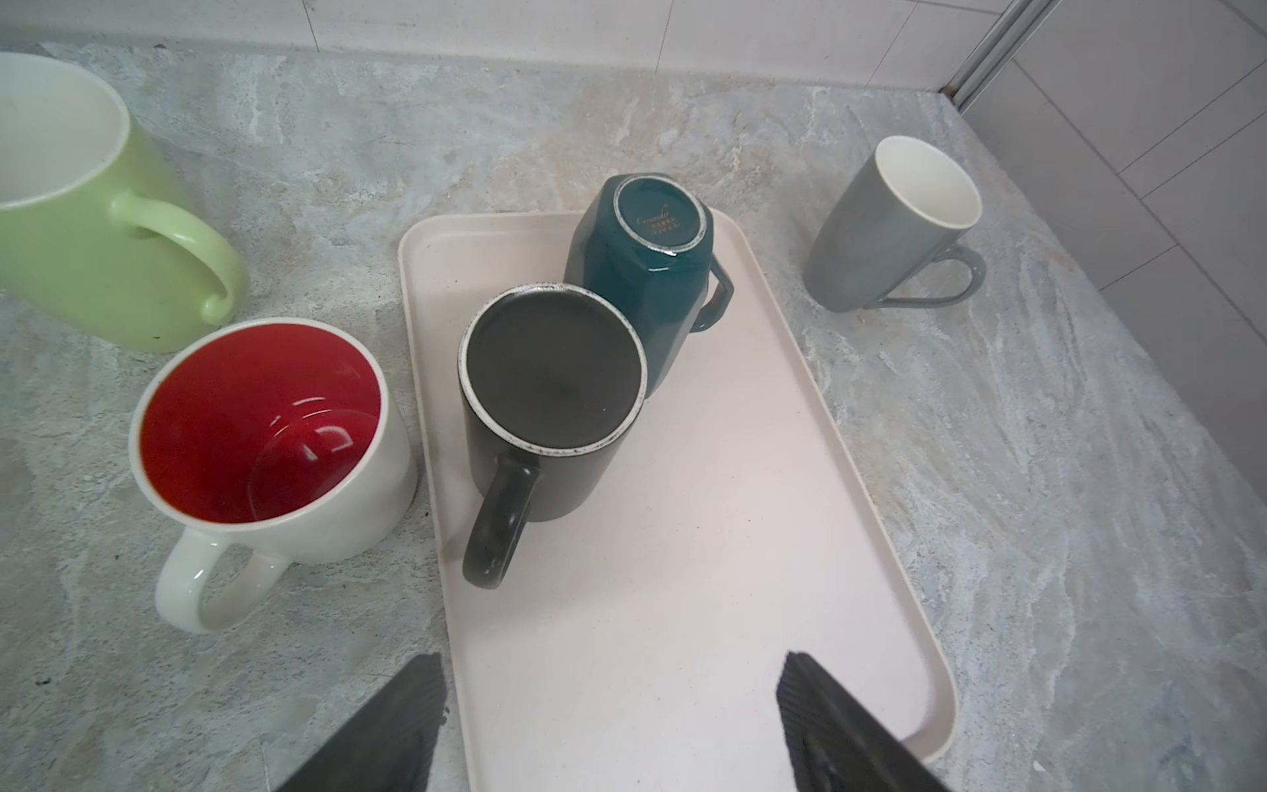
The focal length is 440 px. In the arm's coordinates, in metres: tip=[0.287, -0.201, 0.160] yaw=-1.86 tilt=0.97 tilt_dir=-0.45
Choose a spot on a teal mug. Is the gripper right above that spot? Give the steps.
Teal mug: pixel (641, 274)
Where the gripper would land: (551, 664)
Gap right in the picture ≈ 0.021 m
Gap up in the picture ≈ 0.147 m
Picture right, in the arm's axes = (cos(yaw), sin(yaw)) = (cos(-1.86), sin(-1.86)) = (-0.285, -0.958)
Picture up, in the arm's axes = (-sin(yaw), cos(yaw)) = (0.958, -0.285)
Move = gap right × picture right + gap up × picture up = 0.021 × (-0.285, -0.958) + 0.147 × (0.958, -0.285) = (0.135, -0.062) m
New position = tip + move = (0.287, -0.201) + (0.135, -0.062) = (0.422, -0.263) m
Distance to move = √(0.135² + (-0.062)²) = 0.149 m
Lined up (within 0.02 m)? 0.149 ≥ 0.02, so no
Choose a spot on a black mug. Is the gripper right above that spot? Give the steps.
Black mug: pixel (548, 404)
Where the gripper would land: (551, 664)
Gap right in the picture ≈ -0.016 m
Gap up in the picture ≈ 0.086 m
Picture right, in the arm's axes = (cos(yaw), sin(yaw)) = (cos(-1.86), sin(-1.86)) = (-0.285, -0.958)
Picture up, in the arm's axes = (-sin(yaw), cos(yaw)) = (0.958, -0.285)
Move = gap right × picture right + gap up × picture up = -0.016 × (-0.285, -0.958) + 0.086 × (0.958, -0.285) = (0.087, -0.009) m
New position = tip + move = (0.287, -0.201) + (0.087, -0.009) = (0.374, -0.210) m
Distance to move = √(0.087² + (-0.009)²) = 0.087 m
Lined up (within 0.02 m)? 0.087 ≥ 0.02, so no
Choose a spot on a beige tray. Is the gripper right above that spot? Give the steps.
Beige tray: pixel (685, 583)
Where the gripper would land: (551, 664)
Gap right in the picture ≈ 0.073 m
Gap up in the picture ≈ 0.037 m
Picture right, in the arm's axes = (cos(yaw), sin(yaw)) = (cos(-1.86), sin(-1.86)) = (-0.285, -0.958)
Picture up, in the arm's axes = (-sin(yaw), cos(yaw)) = (0.958, -0.285)
Move = gap right × picture right + gap up × picture up = 0.073 × (-0.285, -0.958) + 0.037 × (0.958, -0.285) = (0.015, -0.080) m
New position = tip + move = (0.287, -0.201) + (0.015, -0.080) = (0.302, -0.281) m
Distance to move = √(0.015² + (-0.080)²) = 0.081 m
Lined up (within 0.02 m)? 0.081 ≥ 0.02, so no
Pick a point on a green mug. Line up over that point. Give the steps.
Green mug: pixel (90, 226)
Where the gripper would land: (551, 664)
Gap right in the picture ≈ -0.196 m
Gap up in the picture ≈ 0.144 m
Picture right, in the arm's axes = (cos(yaw), sin(yaw)) = (cos(-1.86), sin(-1.86)) = (-0.285, -0.958)
Picture up, in the arm's axes = (-sin(yaw), cos(yaw)) = (0.958, -0.285)
Move = gap right × picture right + gap up × picture up = -0.196 × (-0.285, -0.958) + 0.144 × (0.958, -0.285) = (0.194, 0.147) m
New position = tip + move = (0.287, -0.201) + (0.194, 0.147) = (0.481, -0.054) m
Distance to move = √(0.194² + 0.147²) = 0.243 m
Lined up already (within 0.02 m)? 0.243 ≥ 0.02, so no
